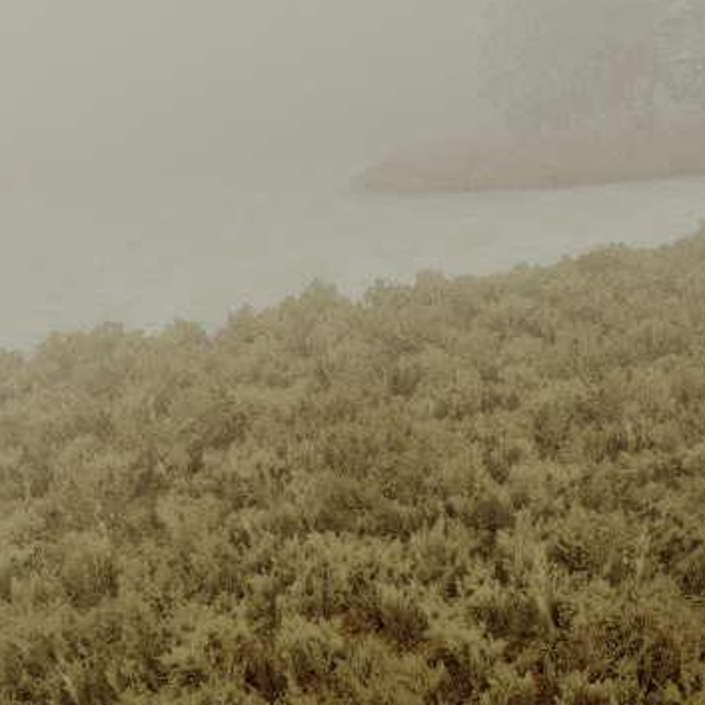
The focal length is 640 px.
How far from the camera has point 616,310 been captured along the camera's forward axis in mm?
9680

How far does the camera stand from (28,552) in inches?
207

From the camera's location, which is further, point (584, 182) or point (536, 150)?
point (536, 150)

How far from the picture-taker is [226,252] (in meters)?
21.1

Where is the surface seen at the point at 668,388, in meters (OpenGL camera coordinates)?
(2.89, -0.35, -6.06)

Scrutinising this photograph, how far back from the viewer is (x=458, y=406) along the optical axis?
7.29m

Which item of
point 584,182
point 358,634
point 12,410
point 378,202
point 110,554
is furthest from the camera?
point 378,202

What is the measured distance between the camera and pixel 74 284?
1900cm

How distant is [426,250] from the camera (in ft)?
58.9

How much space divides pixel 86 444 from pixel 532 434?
188 inches

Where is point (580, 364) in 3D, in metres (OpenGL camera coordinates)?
(2.56, -0.16, -7.42)

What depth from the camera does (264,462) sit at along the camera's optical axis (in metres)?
6.11

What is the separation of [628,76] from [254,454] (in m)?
30.2

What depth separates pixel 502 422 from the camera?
6.69 metres

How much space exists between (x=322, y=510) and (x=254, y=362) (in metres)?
3.42

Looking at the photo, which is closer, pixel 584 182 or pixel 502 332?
pixel 502 332

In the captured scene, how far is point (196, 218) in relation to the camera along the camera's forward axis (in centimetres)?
2977

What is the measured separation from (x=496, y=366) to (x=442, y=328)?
1112 millimetres

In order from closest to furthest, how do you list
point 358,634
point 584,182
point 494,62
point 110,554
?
1. point 358,634
2. point 110,554
3. point 584,182
4. point 494,62

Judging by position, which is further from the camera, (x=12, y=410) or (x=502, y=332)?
(x=502, y=332)

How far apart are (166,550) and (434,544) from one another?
207 cm

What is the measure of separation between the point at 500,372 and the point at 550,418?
1.13m
